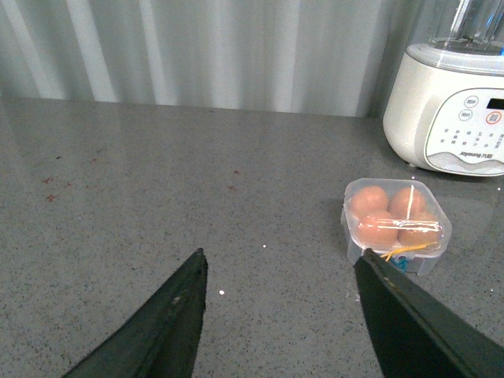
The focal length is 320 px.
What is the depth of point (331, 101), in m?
0.722
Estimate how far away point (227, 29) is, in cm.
66.0
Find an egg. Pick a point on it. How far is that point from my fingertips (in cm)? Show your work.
Where the fingertips would meet: at (279, 260), depth ≈ 10.2 cm
Egg: at (372, 198), depth ≈ 35.4 cm
Forward = object depth − fingertip depth = 35.4 − 10.2 = 25.2 cm
Right of the fingertips ≈ 12.7 cm
Down from the fingertips ≈ -1.6 cm
Distance = √(forward² + right² + down²) = √(25.2² + 12.7² + (-1.6)²) = 28.3 cm
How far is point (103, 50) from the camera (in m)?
0.702
